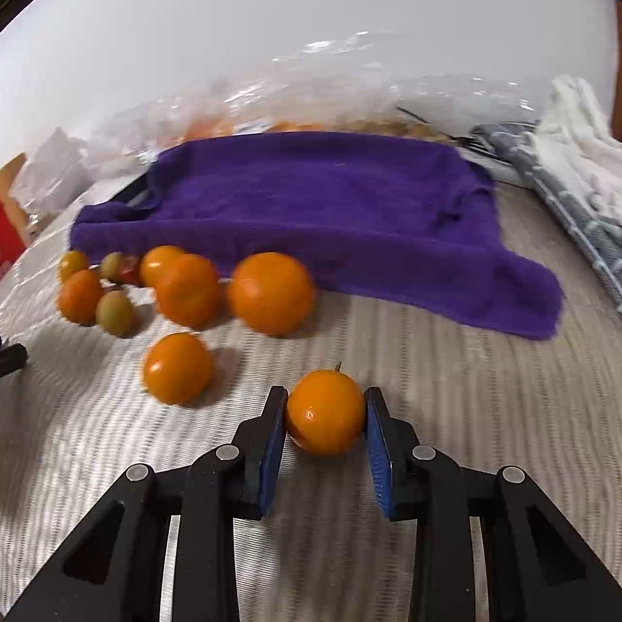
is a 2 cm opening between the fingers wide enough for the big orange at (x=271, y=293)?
No.
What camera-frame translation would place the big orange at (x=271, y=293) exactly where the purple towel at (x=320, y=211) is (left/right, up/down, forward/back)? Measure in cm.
right by 2.0, up by 7.2, forward by 9.1
